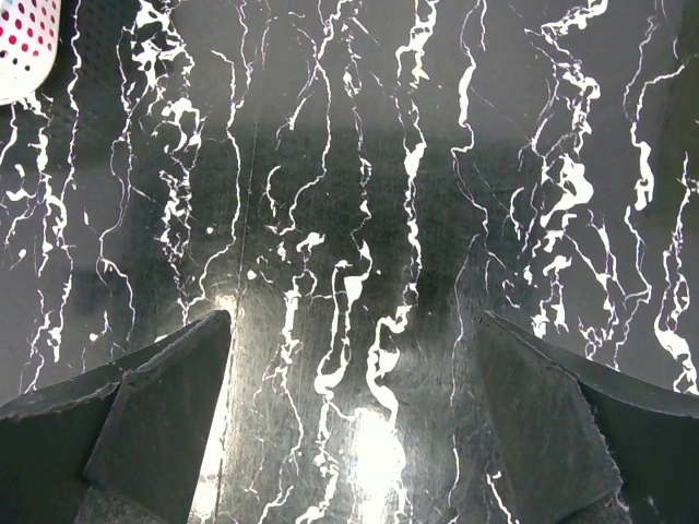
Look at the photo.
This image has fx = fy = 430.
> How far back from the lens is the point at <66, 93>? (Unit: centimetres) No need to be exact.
35
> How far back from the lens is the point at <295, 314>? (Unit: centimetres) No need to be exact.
33
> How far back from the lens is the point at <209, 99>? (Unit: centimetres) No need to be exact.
34
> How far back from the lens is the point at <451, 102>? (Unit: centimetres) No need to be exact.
33
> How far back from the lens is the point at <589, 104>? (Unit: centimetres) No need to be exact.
33
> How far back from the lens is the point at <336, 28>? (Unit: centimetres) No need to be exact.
34
